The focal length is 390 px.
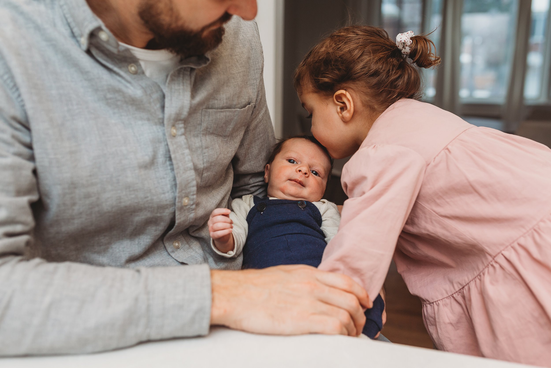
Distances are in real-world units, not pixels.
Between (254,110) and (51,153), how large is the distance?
57cm

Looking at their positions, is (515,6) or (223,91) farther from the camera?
(515,6)

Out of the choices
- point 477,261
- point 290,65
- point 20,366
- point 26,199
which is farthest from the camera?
point 290,65

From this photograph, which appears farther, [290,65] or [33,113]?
[290,65]

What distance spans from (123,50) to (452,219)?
31.5 inches

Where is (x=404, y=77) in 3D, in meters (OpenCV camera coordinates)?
(0.40, -0.33, 1.23)

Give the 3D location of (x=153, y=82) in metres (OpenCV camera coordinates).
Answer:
(-0.26, -0.21, 0.82)

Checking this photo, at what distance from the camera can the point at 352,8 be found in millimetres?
3650

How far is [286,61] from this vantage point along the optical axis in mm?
2777

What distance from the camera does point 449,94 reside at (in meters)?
4.31

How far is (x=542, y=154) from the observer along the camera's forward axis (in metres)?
0.97

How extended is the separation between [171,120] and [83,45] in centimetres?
21

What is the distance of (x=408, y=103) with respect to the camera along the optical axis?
1.09 metres

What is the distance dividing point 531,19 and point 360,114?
12.8ft

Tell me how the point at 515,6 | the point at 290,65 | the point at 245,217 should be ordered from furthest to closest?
the point at 515,6 > the point at 290,65 > the point at 245,217

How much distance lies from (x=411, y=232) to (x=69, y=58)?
844mm

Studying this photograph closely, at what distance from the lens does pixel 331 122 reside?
1.25 metres

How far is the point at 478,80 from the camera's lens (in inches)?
175

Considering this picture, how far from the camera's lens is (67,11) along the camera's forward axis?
2.43 ft

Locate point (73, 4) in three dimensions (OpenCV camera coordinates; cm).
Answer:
(-38, -34, 74)

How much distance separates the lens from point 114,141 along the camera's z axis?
0.76 m

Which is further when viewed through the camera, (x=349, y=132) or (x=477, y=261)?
(x=349, y=132)

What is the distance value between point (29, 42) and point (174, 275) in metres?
0.49
